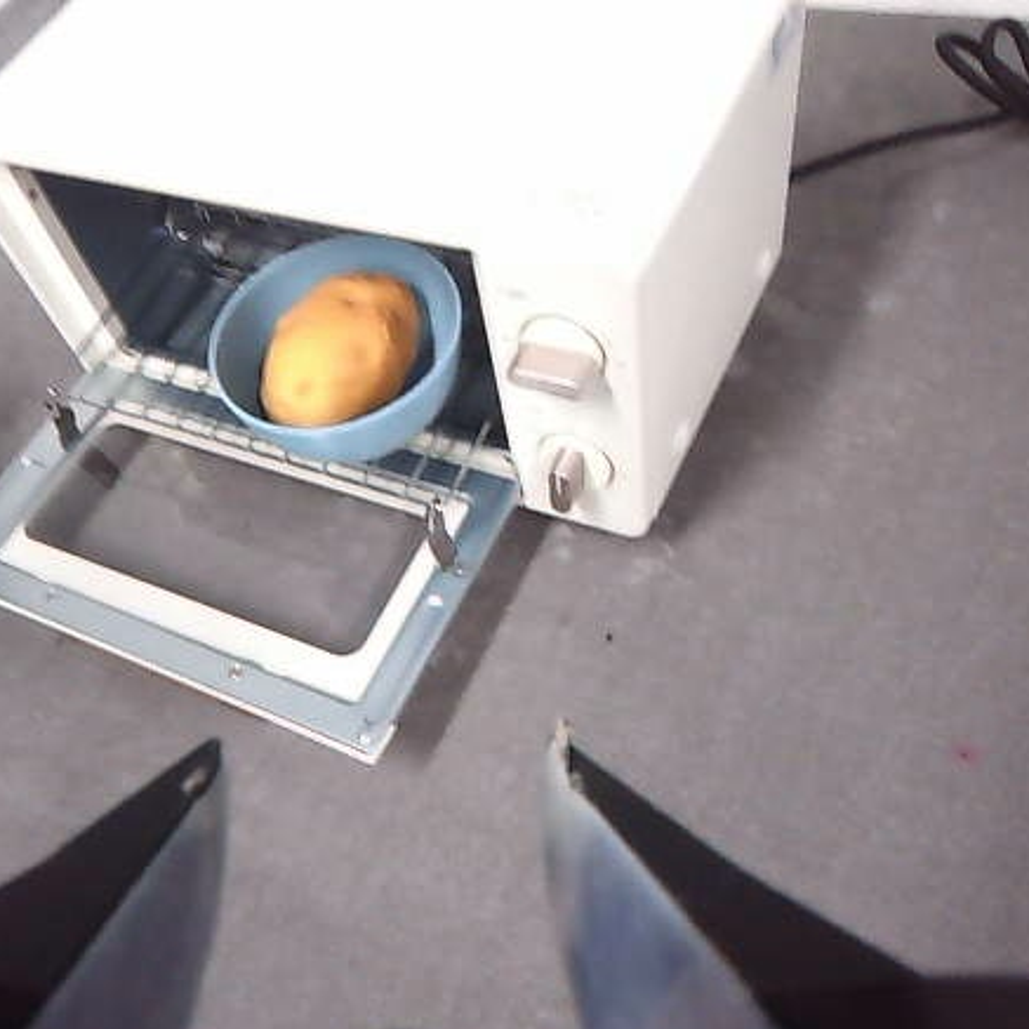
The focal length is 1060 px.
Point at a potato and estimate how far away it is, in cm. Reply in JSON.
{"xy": [344, 347], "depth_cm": 47.5}
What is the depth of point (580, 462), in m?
0.48
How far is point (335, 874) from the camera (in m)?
0.49
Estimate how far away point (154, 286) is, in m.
0.61
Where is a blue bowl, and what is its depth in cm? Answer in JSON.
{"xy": [250, 316], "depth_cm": 51.4}
